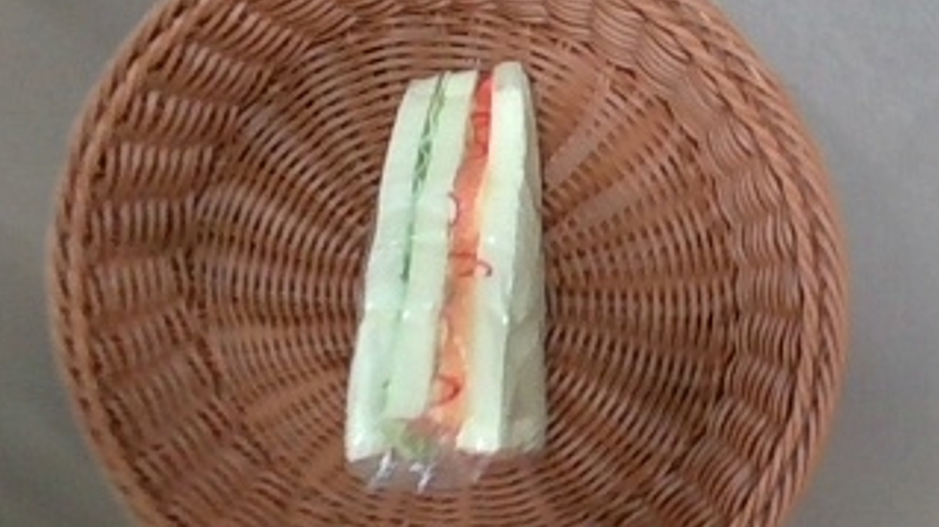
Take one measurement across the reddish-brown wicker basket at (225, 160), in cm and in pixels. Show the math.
Real size ≈ 28.9 cm
Edges: (51, 289), (843, 289)
Size in the image = 843 - 51 = 792 px
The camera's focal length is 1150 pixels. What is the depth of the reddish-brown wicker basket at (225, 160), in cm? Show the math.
Depth = focal length · real size / size in the image = 1150 · 28.9 / 792 = 42.0 cm
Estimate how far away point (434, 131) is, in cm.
39.8
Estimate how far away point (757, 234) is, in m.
0.420
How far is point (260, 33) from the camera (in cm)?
41.3
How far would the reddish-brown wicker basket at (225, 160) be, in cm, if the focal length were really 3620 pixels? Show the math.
Depth = focal length · real size / size in the image = 3620 · 28.9 / 792 = 132.1 cm
